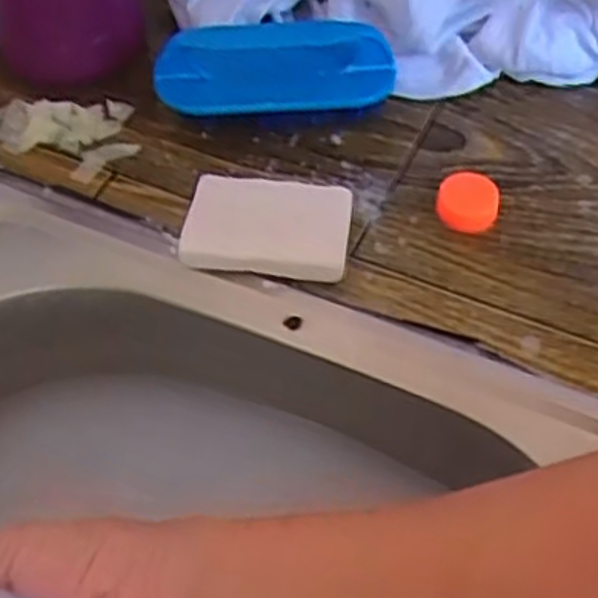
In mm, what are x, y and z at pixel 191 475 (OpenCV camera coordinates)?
(-58, 95, 483)

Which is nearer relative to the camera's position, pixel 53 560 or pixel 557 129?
pixel 53 560

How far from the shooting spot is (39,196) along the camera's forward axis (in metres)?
0.48

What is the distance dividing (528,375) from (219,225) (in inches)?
6.40

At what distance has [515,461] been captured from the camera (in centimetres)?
39.2

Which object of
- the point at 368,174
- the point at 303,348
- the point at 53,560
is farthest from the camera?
the point at 368,174

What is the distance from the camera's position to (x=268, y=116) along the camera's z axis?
491 mm

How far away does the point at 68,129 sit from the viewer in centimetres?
50.7

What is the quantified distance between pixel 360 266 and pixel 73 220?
150 millimetres

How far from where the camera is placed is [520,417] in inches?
15.31

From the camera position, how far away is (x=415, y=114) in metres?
0.51

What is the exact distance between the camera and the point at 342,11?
0.53 metres

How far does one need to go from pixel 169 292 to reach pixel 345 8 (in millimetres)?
205

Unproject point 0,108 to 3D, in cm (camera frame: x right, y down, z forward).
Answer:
(-17.1, -10.9, 52.4)

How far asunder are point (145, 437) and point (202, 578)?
150 mm

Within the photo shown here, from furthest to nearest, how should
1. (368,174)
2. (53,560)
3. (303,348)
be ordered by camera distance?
1. (368,174)
2. (303,348)
3. (53,560)

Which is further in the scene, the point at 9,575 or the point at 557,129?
the point at 557,129

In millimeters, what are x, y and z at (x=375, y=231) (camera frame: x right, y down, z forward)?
(39, -34, 460)

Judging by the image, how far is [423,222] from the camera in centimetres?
46.1

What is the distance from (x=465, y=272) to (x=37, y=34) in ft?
0.90

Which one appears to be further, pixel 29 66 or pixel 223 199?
pixel 29 66

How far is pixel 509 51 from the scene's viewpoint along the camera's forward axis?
1.627 feet

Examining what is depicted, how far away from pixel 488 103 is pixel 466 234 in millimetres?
100
